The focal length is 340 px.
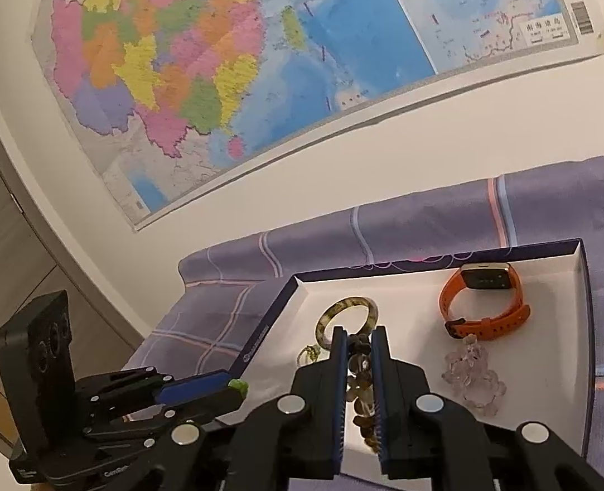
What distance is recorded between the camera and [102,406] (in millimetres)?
197

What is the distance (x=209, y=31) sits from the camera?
1.120 feet

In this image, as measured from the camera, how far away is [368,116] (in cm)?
32.6

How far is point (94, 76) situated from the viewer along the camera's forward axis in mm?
509

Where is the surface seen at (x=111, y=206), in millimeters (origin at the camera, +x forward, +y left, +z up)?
(822, 519, 104)

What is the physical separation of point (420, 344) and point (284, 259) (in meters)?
0.287

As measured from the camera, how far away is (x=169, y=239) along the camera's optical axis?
74.7cm

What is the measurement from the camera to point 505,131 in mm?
261

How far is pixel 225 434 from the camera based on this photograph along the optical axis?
7.5 cm

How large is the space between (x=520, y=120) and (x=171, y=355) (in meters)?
0.530

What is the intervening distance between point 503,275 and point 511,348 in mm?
59

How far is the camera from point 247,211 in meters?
0.533

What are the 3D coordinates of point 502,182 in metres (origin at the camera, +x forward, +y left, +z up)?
(0.278, -0.187, 0.061)

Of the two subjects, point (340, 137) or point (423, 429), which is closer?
point (423, 429)

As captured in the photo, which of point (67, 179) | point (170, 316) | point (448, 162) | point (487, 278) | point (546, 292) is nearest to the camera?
point (546, 292)

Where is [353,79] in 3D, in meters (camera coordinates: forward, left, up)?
(0.306, -0.046, 0.163)

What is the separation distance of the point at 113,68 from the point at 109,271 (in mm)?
1010

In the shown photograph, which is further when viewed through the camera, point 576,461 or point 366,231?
point 366,231

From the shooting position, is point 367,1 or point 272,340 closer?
point 367,1

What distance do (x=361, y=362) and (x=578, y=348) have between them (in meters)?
0.159

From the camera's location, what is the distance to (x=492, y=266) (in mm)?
231

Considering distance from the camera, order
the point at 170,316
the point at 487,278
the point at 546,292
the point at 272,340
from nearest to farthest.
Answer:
the point at 546,292
the point at 487,278
the point at 272,340
the point at 170,316

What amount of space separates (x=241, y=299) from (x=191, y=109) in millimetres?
277
